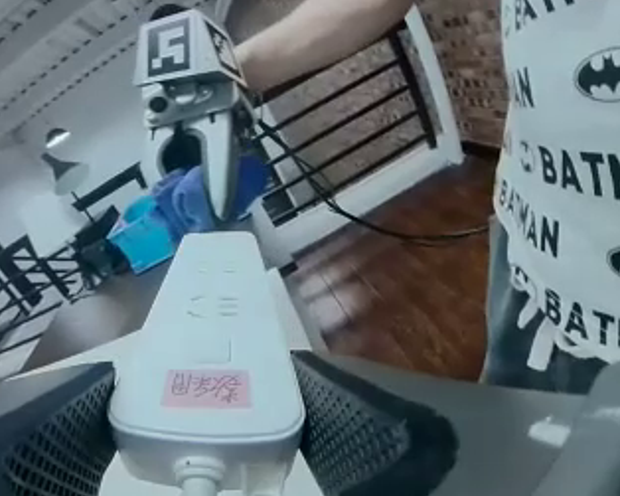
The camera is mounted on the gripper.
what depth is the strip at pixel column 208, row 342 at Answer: The depth is 99 mm.
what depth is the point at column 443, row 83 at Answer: The depth is 1711 mm.
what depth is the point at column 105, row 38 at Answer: The depth is 2978 mm.
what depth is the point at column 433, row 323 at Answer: The depth is 1203 mm.
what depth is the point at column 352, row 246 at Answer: The depth is 1767 mm.
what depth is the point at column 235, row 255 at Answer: The depth is 145 mm.
